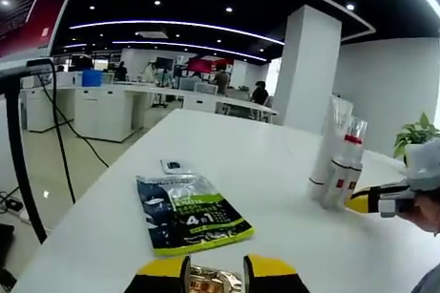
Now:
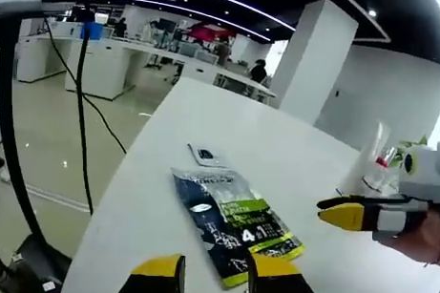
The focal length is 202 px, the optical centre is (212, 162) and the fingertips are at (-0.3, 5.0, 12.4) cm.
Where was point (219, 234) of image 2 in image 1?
[166, 220]
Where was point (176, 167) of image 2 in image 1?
[141, 175]
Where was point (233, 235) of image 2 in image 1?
[179, 220]
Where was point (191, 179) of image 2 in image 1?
[153, 183]
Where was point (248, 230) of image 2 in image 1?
[194, 216]
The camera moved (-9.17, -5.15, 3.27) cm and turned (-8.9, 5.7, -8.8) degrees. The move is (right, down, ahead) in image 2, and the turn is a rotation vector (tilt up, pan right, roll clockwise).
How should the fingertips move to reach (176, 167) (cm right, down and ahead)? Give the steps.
Match in image 1: (141, 175)
Lens distortion: small
Corrected for the turn = (141, 175) rotated by (8.9, -5.7, 8.8) degrees = (118, 130)
Parallax in x = 118 - 176 = -58 px
Pixels from centre = 118 - 212 = -94 px
Depth = (focal length * move right - pixels from centre * move ahead) / parallax = (202 * (-9.17) - (-94) * 3.27) / (-58) = (-1852.34 - (-307.38)) / (-58) = -1544.96 / (-58) = 26.6 cm
Right of the camera ~ -4.9 cm
Down from the camera ~ 0.6 cm
Offset = (right, down, depth) - fingertips = (-4.9, 0.6, 26.6) - (-0.3, 5.0, 12.4) = (-4.6, -4.4, 14.2) cm
Is that point where the fingertips would close? no
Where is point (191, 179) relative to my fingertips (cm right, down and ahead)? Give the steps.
Match in image 1: (153, 183)
Lens distortion: small
Corrected for the turn = (153, 183) rotated by (8.9, -5.7, 8.8) degrees = (130, 141)
Parallax in x = 130 - 191 = -61 px
Pixels from centre = 130 - 212 = -82 px
Depth = (focal length * move right - pixels from centre * move ahead) / parallax = (202 * (-9.17) - (-82) * 3.27) / (-61) = (-1852.34 - (-268.14)) / (-61) = -1584.2 / (-61) = 26.0 cm
Right of the camera = (x - centre x) * depth / focal length = (191 - 212) * 26.0 / 202 = -2.7 cm
Down from the camera = (y - centre y) * depth / focal length = (179 - 162) * 26.0 / 202 = 2.2 cm
Offset = (right, down, depth) - fingertips = (-2.7, 2.2, 26.0) - (-0.3, 5.0, 12.4) = (-2.4, -2.8, 13.6) cm
Is that point where the fingertips would close? no
